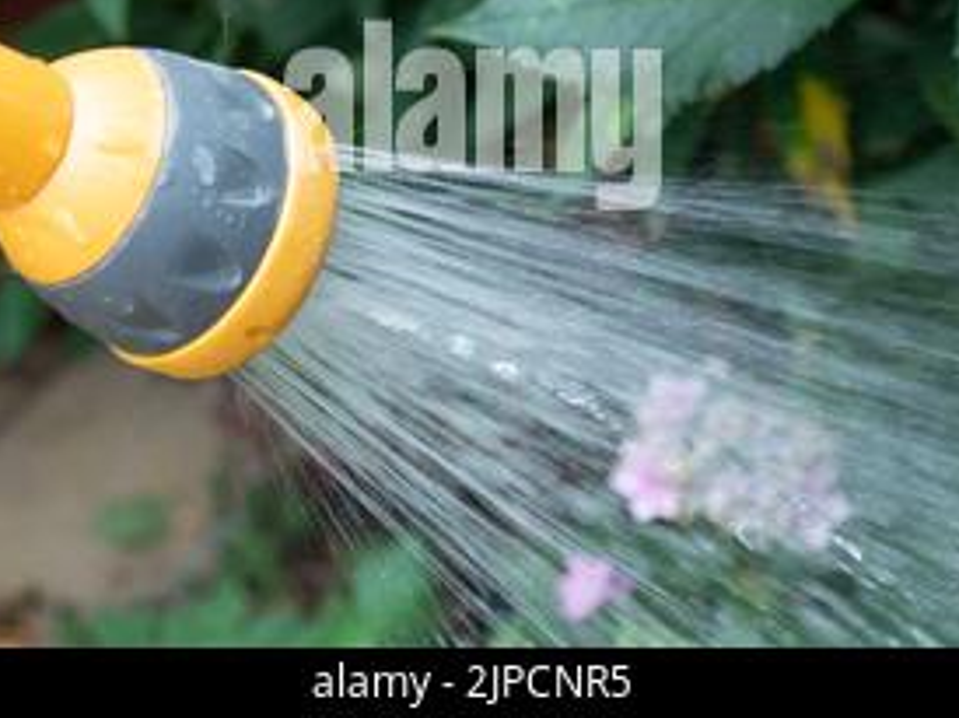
How far is the grey rubber grip at 190,215 from where the picture was taken? 71.5 centimeters
How far is the pink hydrangea flower at 729,467 from where the picture was taken? 88.3 centimeters
How far is the yellow spray nozzle at 106,176 from where the picture was taken? 71.3 centimeters
How far is the surface at 138,117 from where the picture was taken? 71.7 centimeters
How far is the surface at 33,138 from where the picture was taken? 70.9 centimeters
How far is the surface at 103,516 from where the picture was taken? 127.2 centimeters
Find the distance between the surface at 530,446 and the camera. 90.0 centimeters
